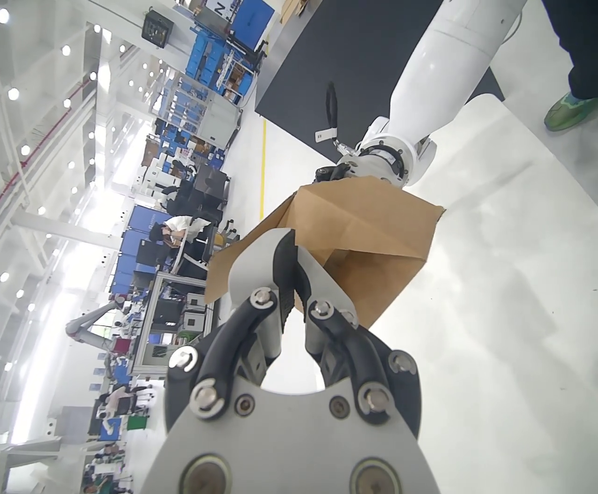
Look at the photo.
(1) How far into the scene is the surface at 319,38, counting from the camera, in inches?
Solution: 29 in
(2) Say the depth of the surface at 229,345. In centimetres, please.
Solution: 7 cm
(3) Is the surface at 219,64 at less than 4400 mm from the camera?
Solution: nope
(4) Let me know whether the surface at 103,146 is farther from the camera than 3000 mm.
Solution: yep
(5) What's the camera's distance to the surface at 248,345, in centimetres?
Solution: 8 cm
